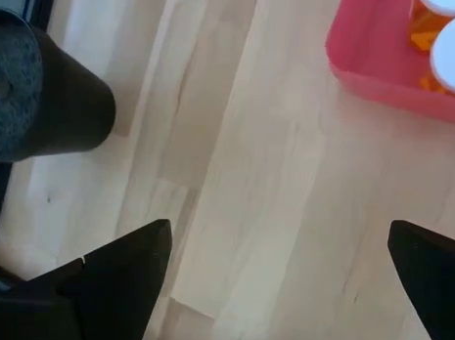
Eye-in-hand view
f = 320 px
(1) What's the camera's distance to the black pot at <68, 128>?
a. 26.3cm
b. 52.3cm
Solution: a.
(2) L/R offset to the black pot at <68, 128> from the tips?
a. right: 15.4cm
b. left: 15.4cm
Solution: b.
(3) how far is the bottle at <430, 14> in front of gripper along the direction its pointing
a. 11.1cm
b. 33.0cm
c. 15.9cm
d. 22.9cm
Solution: a.
